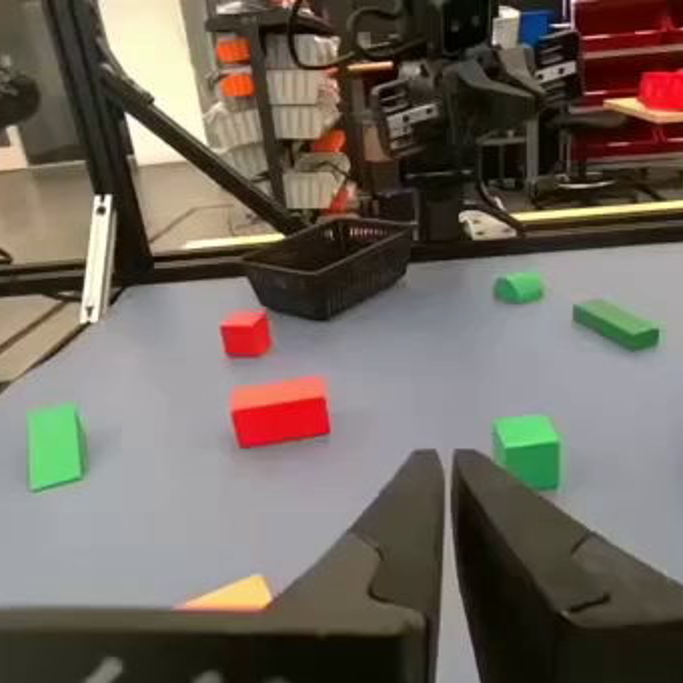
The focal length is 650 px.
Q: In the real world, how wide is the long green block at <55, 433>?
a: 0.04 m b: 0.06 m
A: a
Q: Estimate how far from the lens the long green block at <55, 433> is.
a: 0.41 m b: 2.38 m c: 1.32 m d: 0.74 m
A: a
